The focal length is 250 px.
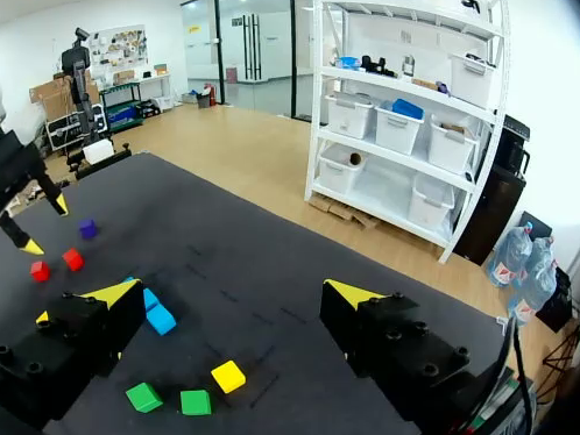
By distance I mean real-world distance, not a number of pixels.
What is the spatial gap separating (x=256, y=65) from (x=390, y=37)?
2540 millimetres

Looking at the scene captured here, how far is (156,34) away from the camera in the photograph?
9.446 feet

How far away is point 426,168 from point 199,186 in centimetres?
121.0

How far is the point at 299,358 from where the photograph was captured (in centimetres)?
29.8

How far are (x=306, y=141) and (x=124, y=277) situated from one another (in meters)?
2.667

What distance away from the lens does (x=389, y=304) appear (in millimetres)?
82

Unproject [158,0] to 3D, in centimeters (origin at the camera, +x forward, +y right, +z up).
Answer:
(253.0, -203.9, 377.4)

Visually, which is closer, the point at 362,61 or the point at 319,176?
the point at 362,61

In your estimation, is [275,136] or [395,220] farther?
[275,136]

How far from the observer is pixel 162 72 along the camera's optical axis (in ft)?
10.919

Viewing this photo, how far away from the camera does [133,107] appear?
2875mm

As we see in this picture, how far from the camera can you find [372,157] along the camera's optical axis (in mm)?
1905

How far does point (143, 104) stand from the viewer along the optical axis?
3.164m

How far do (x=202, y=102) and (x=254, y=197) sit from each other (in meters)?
2.866

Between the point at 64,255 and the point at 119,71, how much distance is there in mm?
3956

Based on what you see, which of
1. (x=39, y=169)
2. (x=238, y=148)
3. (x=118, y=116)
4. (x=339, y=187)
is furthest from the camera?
(x=118, y=116)

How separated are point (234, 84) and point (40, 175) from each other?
405.7cm

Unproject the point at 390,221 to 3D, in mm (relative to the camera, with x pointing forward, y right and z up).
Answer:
(1525, 665, -36)

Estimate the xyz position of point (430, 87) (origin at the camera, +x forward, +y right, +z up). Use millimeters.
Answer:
(1024, 788, 648)

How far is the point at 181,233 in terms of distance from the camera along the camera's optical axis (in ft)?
1.521

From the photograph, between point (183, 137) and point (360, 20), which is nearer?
point (360, 20)

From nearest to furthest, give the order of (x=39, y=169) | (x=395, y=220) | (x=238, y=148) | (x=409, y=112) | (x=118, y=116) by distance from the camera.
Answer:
(x=39, y=169), (x=409, y=112), (x=395, y=220), (x=238, y=148), (x=118, y=116)

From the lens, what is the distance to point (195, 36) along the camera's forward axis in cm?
331.6
